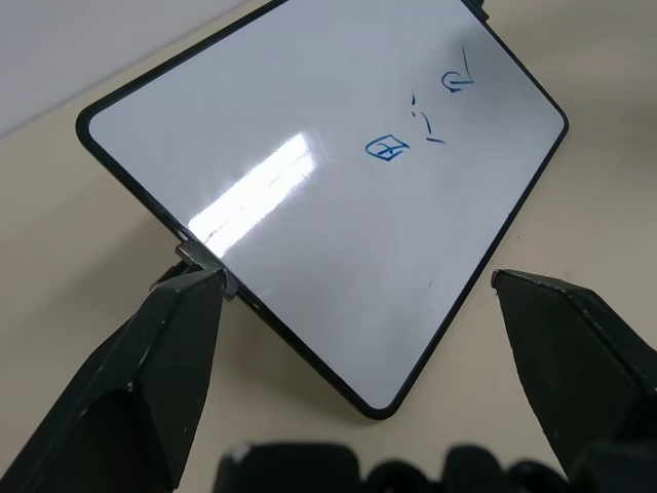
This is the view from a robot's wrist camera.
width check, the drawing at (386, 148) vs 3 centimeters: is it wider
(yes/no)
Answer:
No.
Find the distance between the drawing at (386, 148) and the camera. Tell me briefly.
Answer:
The drawing at (386, 148) has a depth from the camera of 23.8 centimeters.
